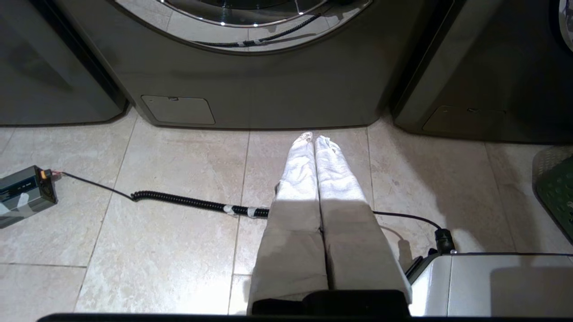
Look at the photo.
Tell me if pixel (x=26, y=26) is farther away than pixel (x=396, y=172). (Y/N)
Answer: N
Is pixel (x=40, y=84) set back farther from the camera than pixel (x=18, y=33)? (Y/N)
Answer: Y
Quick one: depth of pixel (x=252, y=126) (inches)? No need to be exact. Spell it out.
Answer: thirty-one inches
